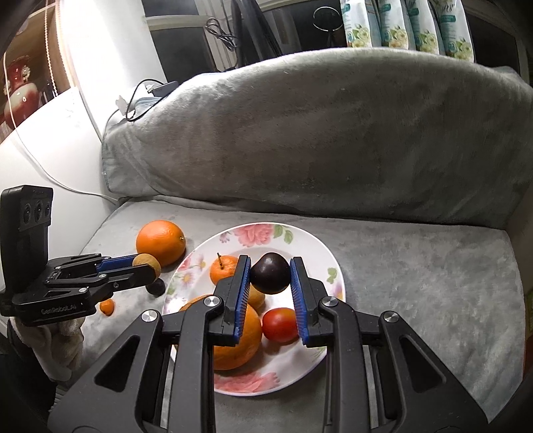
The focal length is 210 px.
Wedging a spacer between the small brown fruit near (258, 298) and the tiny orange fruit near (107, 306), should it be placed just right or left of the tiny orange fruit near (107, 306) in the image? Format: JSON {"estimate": "right"}
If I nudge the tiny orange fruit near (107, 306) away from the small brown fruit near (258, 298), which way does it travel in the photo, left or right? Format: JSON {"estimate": "left"}
